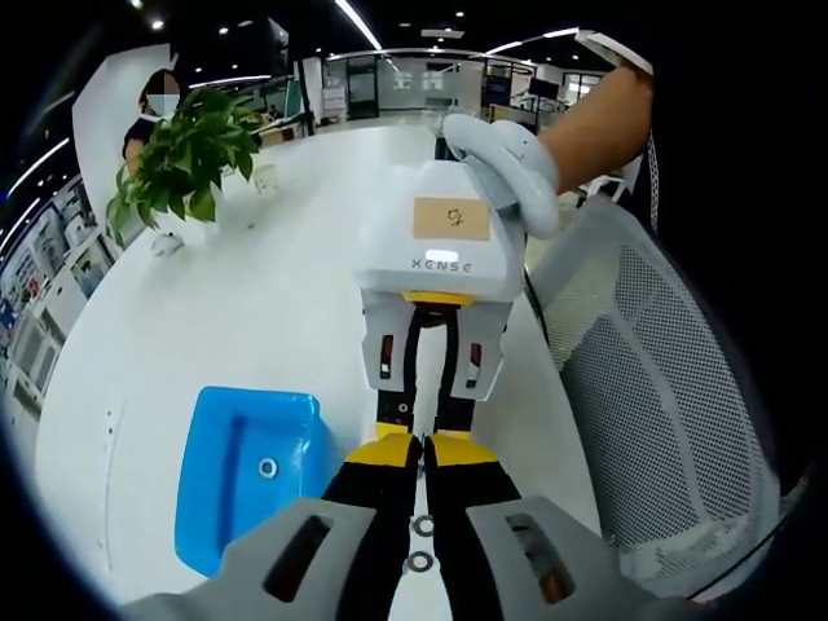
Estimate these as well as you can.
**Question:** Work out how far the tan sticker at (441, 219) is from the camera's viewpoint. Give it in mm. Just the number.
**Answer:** 87

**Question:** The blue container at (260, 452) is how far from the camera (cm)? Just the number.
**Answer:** 19.3

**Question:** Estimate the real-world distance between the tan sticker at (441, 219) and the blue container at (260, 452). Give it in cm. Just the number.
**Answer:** 24.2

